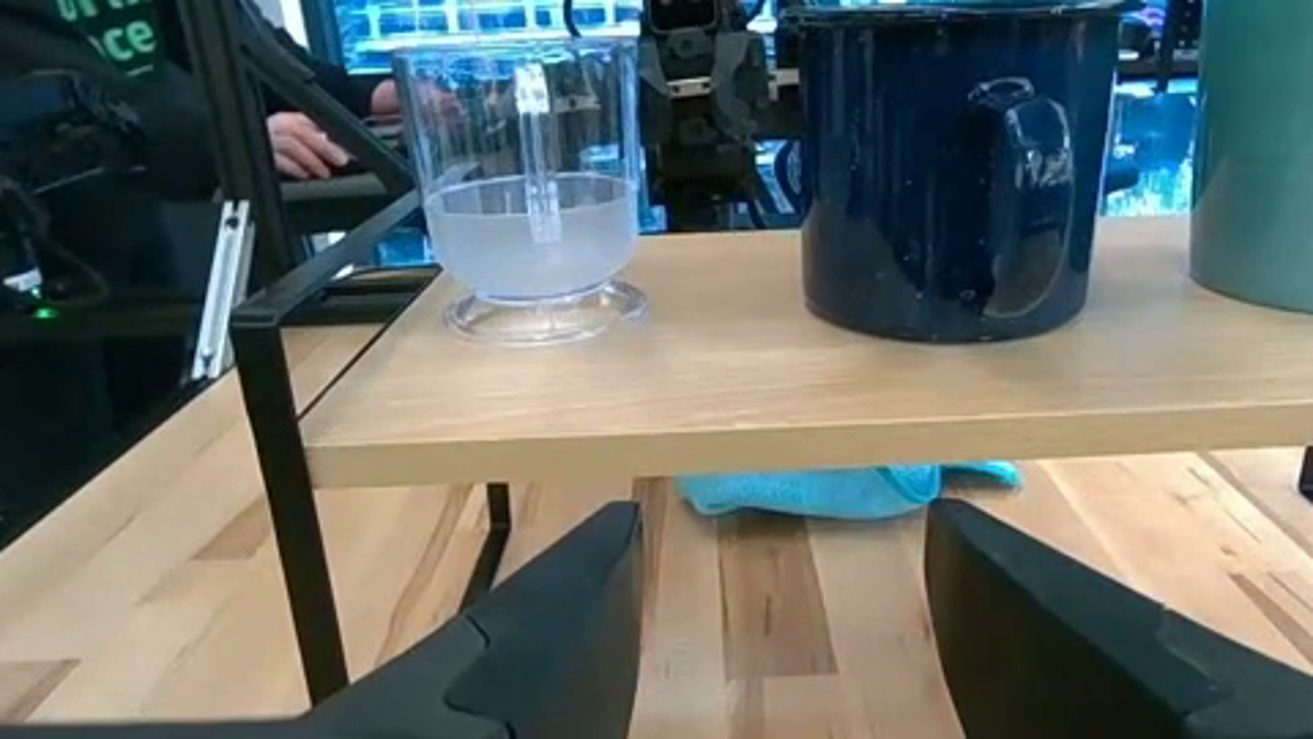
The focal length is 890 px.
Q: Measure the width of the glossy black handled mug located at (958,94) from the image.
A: 0.083 m
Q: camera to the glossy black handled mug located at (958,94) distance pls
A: 0.220 m
